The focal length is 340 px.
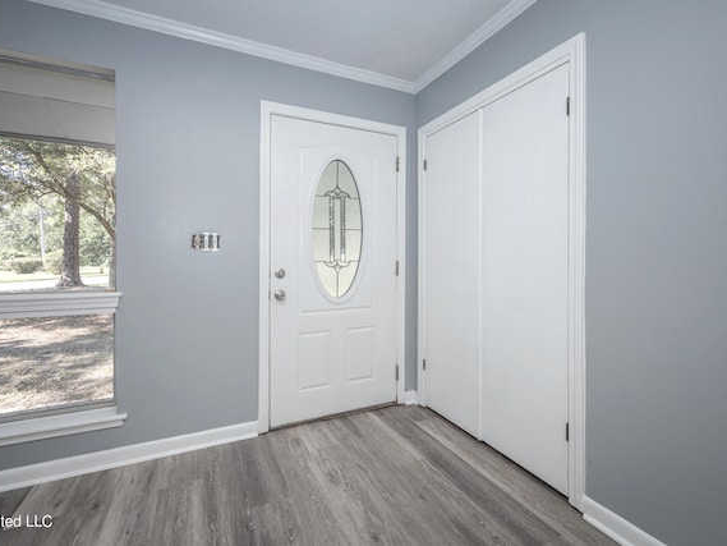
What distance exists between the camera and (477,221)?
2.18 metres

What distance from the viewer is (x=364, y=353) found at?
2596 mm

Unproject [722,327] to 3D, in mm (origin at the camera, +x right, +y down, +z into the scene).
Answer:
(1207, 185, 1183)

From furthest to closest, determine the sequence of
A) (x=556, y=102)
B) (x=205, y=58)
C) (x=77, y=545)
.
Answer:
(x=205, y=58) → (x=556, y=102) → (x=77, y=545)

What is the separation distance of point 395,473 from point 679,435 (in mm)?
1248

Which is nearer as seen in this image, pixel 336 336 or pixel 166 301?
pixel 166 301

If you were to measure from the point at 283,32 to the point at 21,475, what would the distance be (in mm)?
2847

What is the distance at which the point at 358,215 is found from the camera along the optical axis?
256cm

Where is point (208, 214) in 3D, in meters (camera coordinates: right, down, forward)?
(-0.98, -0.37, 2.07)

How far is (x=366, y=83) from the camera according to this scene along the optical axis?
100.0 inches

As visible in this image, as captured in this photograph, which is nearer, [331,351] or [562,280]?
[562,280]

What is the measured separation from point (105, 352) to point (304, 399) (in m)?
1.28

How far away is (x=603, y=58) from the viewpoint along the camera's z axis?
150cm

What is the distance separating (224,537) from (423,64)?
299cm

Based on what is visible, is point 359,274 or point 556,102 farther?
point 359,274

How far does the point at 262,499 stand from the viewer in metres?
1.64

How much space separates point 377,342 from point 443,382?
571 millimetres

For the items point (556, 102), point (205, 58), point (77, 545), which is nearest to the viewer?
point (77, 545)

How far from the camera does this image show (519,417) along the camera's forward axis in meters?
1.93

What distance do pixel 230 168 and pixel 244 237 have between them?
1.47 ft

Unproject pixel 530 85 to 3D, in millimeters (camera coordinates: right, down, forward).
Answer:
(889, -1003, 1830)

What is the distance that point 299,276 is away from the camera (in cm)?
236

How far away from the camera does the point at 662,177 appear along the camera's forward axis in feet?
4.34
